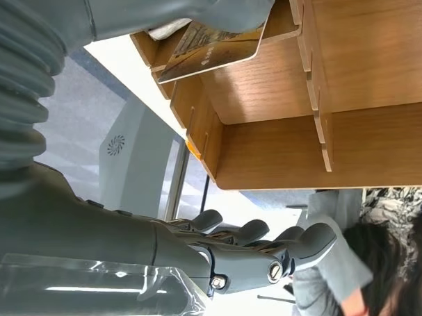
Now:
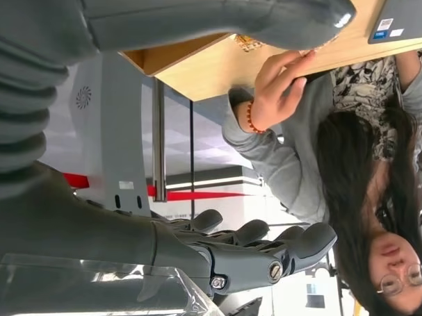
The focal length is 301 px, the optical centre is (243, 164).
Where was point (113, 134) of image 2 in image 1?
[136, 185]
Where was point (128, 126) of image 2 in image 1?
[151, 179]
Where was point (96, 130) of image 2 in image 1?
[121, 178]
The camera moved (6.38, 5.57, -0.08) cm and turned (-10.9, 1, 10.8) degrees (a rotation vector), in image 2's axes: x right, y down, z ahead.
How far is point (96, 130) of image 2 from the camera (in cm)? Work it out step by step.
Same point in image 1: (121, 178)
Lens distortion: small
Without the rotation = (121, 178) rotated by (10.9, -1, -10.8) degrees = (114, 144)
Shift in x = 114 - 96 = 18 px
Pixels from centre = 114 - 243 = -129 px
Depth = (focal length * move right - pixels from centre * move ahead) / shift = (301 * 6.38 - (-129) * (-0.08)) / 18 = (1920.38 - 10.32) / 18 = 1910.06 / 18 = 106.1 cm
